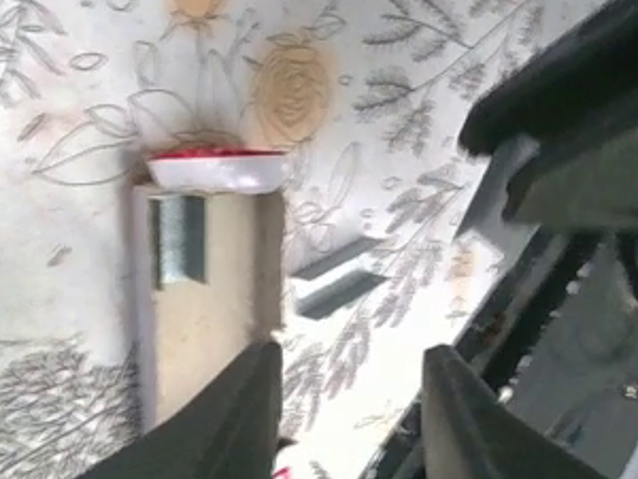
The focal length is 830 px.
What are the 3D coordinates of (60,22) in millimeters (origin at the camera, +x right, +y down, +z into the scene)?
(-54, -45, 177)

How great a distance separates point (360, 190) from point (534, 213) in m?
0.102

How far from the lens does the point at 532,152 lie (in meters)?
0.146

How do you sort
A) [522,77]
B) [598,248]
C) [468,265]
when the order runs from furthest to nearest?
1. [598,248]
2. [468,265]
3. [522,77]

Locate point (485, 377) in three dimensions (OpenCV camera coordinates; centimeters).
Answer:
(6.5, 5.4, 31.8)

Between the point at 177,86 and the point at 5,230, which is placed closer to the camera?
the point at 5,230

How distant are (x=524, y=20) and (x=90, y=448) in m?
0.202

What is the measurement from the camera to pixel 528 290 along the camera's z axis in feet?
1.071

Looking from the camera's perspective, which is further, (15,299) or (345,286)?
(345,286)

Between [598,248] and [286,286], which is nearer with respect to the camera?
[286,286]

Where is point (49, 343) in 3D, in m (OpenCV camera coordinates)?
(-0.059, 0.023, 0.186)

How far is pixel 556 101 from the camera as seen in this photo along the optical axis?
0.517ft

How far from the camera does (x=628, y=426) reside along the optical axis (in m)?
0.391

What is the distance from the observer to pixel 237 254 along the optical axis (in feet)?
0.707

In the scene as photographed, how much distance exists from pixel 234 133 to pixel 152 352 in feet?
0.191

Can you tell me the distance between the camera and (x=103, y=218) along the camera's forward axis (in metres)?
0.191

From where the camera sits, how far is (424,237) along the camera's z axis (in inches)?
10.64

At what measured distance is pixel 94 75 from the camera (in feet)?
0.604

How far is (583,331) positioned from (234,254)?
195 millimetres

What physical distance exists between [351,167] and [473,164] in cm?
5.8

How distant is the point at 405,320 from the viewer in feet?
0.884

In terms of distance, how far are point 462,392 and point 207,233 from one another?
4.24 inches

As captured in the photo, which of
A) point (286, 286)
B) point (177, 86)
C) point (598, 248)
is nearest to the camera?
point (177, 86)
